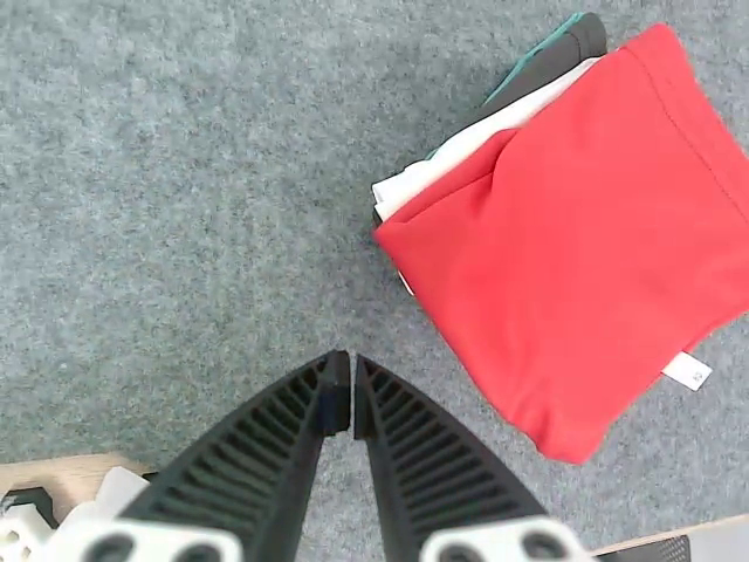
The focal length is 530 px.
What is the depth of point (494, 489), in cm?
8.8
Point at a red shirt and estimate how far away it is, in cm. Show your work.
Pixel: (585, 233)
Edge pixels: (451, 346), (724, 125)
Span in the image = √((724 − 451)² + (346 − 125)²) = 351 px
Actual span ≈ 16.8 cm
Depth = focal length × actual span ÷ span in the image = 530 × 16.8 ÷ 351 = 25.4 cm
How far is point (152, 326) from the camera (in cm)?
24.7
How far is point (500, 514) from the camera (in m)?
0.08
